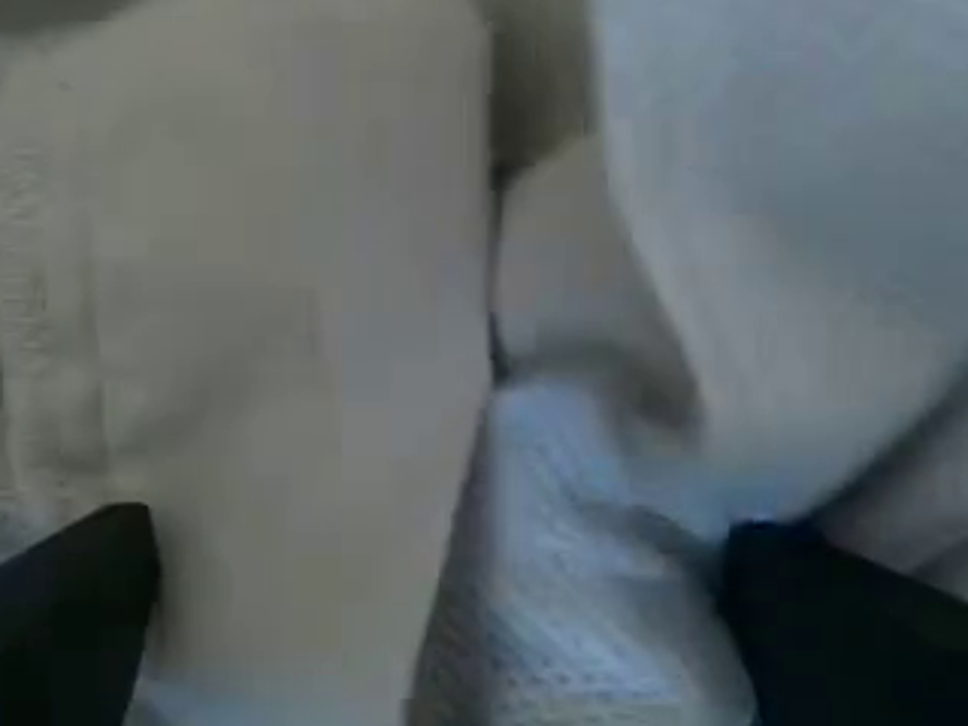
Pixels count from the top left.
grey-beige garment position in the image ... (252,270)
